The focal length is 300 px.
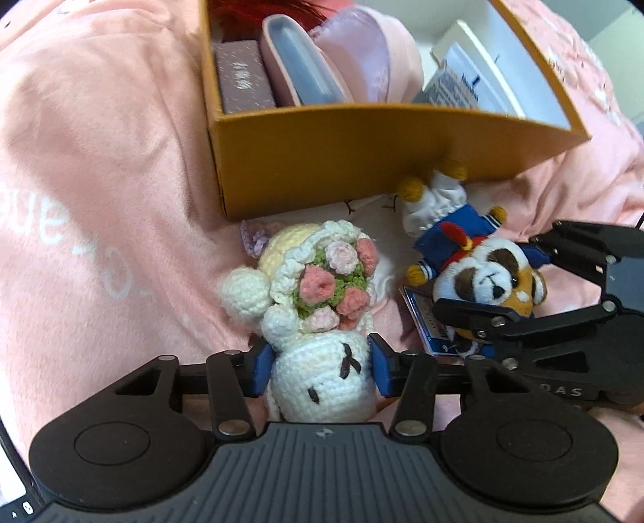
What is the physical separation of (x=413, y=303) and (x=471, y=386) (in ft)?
0.37

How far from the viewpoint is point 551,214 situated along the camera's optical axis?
0.804 ft

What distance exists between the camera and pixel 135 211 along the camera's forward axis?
120 millimetres

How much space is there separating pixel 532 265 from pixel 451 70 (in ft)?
0.47

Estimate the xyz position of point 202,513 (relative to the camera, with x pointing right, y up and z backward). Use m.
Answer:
(-0.020, -0.041, -0.035)

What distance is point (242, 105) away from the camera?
0.376 feet

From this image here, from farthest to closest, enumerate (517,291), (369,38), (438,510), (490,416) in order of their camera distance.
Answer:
(517,291)
(369,38)
(490,416)
(438,510)

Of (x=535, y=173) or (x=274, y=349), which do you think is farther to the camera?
(x=535, y=173)

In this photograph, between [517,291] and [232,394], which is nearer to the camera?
[232,394]

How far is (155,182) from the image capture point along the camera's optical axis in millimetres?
136

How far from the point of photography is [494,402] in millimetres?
62

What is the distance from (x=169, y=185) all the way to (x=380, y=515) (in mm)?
164

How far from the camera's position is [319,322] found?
124 millimetres

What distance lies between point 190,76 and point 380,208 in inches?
6.35

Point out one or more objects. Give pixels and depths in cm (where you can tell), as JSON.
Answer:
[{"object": "white crochet doll", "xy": [317, 322], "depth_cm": 12.4}, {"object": "brown small carton", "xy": [243, 79], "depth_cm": 11.7}, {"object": "soft pink cloth", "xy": [100, 169]}, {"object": "orange box", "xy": [322, 160]}, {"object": "white booklet", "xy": [478, 76], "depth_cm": 14.1}]

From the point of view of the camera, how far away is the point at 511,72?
0.733ft

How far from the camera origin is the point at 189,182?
0.15 m

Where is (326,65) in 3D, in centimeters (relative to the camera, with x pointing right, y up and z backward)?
(0.1, 9.5, -11.8)
